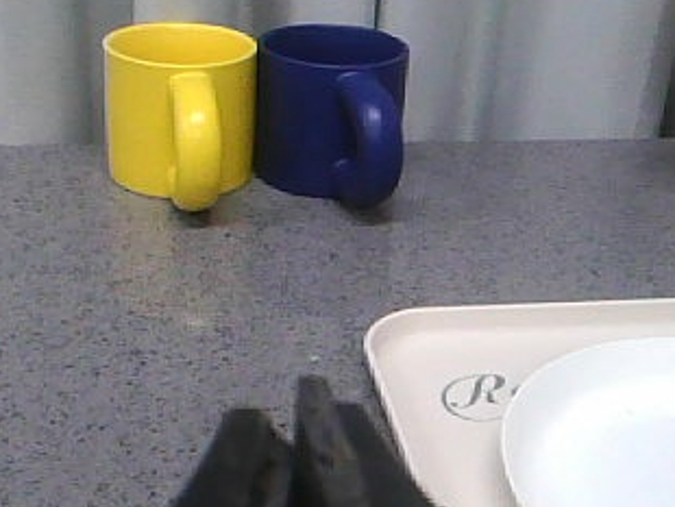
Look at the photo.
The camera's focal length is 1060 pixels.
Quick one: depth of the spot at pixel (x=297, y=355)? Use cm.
The spot at pixel (x=297, y=355) sits about 47.3 centimeters away.

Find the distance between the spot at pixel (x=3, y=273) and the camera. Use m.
It's about 0.524 meters away.

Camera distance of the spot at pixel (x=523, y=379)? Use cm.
It's 46.8 centimeters away.

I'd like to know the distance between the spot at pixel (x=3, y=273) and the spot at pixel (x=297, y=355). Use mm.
Looks like 160 millimeters.

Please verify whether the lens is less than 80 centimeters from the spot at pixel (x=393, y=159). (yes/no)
Yes

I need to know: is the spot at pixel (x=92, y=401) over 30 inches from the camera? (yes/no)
No

